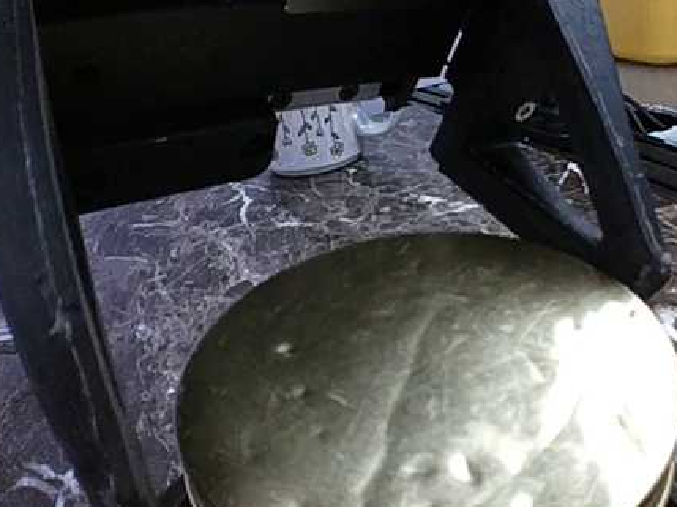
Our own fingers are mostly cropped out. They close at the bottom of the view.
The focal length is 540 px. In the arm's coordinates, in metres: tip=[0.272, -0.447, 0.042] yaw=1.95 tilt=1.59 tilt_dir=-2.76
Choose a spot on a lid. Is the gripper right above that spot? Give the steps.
Lid: pixel (448, 405)
Going straight down, the gripper lands at: (432, 489)
Offset right in the image ≈ 0.004 m
Offset up in the image ≈ -0.008 m, ignoring height (the point only appears above the landing spot because of the viewpoint)
Image right, in the arm's axes = (cos(yaw), sin(yaw)) = (cos(1.95), sin(1.95)) = (-0.370, 0.929)
Image up, in the arm's axes = (-sin(yaw), cos(yaw)) = (-0.929, -0.370)
Move = offset right × image right + offset up × image up = 0.004 × (-0.370, 0.929) + (-0.008) × (-0.929, -0.370) = (0.006, 0.007) m
Target = tip + move = (0.272, -0.447) + (0.006, 0.007) = (0.278, -0.440) m
Distance to move = √(0.006² + 0.007²) = 0.009 m
Lined up (within 0.02 m)? 0.009 < 0.02, so yes
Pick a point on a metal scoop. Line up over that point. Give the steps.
Metal scoop: pixel (2, 341)
Going straight down, the gripper lands at: (432, 489)
Offset right in the image ≈ -0.210 m
Offset up in the image ≈ 0.094 m
Image right, in the arm's axes = (cos(yaw), sin(yaw)) = (cos(1.95), sin(1.95)) = (-0.370, 0.929)
Image up, in the arm's axes = (-sin(yaw), cos(yaw)) = (-0.929, -0.370)
Move = offset right × image right + offset up × image up = -0.210 × (-0.370, 0.929) + 0.094 × (-0.929, -0.370) = (-0.010, -0.230) m
Target = tip + move = (0.272, -0.447) + (-0.010, -0.230) = (0.262, -0.677) m
Distance to move = √((-0.010)² + (-0.230)²) = 0.230 m
Lined up to begin with (within 0.02 m)? 0.230 ≥ 0.02, so no
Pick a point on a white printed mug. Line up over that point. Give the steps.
White printed mug: pixel (317, 142)
Going straight down, the gripper lands at: (432, 489)
Offset right in the image ≈ -0.087 m
Offset up in the image ≈ 0.328 m
Image right, in the arm's axes = (cos(yaw), sin(yaw)) = (cos(1.95), sin(1.95)) = (-0.370, 0.929)
Image up, in the arm's axes = (-sin(yaw), cos(yaw)) = (-0.929, -0.370)
Move = offset right × image right + offset up × image up = -0.087 × (-0.370, 0.929) + 0.328 × (-0.929, -0.370) = (-0.273, -0.202) m
Target = tip + move = (0.272, -0.447) + (-0.273, -0.202) = (-0.001, -0.649) m
Distance to move = √((-0.273)² + (-0.202)²) = 0.340 m
Lined up to begin with (within 0.02 m)? 0.340 ≥ 0.02, so no
